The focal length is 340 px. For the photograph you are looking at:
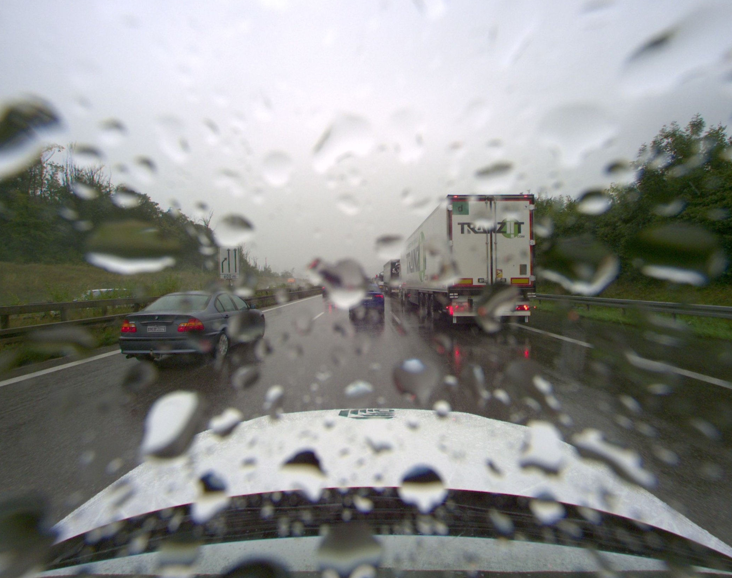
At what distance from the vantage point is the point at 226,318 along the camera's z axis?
289 inches

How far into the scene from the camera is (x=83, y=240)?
6824 cm

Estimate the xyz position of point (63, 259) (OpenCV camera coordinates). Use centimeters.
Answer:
(-5053, -494, 5607)

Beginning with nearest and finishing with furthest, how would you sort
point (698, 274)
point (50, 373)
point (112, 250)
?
point (50, 373) → point (698, 274) → point (112, 250)

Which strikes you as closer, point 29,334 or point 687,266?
point 29,334

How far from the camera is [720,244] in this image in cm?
1290

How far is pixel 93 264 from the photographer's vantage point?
170 ft

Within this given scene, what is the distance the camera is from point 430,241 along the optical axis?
33.3ft

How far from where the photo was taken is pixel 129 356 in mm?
5730

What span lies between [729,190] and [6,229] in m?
76.4

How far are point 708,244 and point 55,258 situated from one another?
73774mm

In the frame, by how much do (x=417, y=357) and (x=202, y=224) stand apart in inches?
625

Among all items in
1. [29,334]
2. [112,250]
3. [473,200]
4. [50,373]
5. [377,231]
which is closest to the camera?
[50,373]

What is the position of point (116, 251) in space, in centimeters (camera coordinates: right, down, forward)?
(-5229, -771, 7048)

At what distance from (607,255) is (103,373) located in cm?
2236

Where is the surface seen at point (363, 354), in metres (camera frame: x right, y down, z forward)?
(-0.15, 2.92, 15.65)

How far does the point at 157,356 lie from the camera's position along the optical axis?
572 cm

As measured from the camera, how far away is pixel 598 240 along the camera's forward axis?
58.3ft

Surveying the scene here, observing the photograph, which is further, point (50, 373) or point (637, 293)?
point (637, 293)

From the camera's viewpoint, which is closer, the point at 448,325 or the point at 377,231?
the point at 448,325

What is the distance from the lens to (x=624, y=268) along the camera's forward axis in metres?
17.6

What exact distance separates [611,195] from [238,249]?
2204 centimetres

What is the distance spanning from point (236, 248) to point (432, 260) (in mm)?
14443
